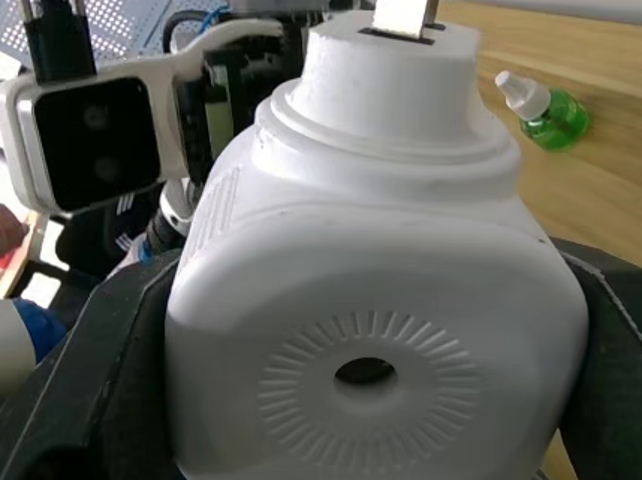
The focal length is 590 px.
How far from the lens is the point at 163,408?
8.2cm

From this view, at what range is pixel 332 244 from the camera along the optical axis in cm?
6.8

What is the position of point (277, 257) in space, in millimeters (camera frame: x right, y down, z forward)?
(-5, 2, 68)

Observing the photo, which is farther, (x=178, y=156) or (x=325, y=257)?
(x=178, y=156)

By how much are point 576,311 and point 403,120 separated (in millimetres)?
33

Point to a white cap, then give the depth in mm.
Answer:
[526, 96], 425 mm

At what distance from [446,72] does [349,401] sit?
46 mm

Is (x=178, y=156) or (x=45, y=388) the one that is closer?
(x=45, y=388)

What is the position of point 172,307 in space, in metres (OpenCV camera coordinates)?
(-0.019, 0.008, 0.074)

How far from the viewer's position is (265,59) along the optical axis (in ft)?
0.652

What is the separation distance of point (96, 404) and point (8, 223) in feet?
3.032

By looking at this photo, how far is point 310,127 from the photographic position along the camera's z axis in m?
0.075

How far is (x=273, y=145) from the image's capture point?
7.8 cm

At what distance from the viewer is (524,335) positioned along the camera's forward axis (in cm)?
7.5

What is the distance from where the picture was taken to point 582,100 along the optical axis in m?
0.495

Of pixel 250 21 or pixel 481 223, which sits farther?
pixel 250 21

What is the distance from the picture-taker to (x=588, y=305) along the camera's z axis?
0.080 m

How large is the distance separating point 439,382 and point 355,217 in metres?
0.027
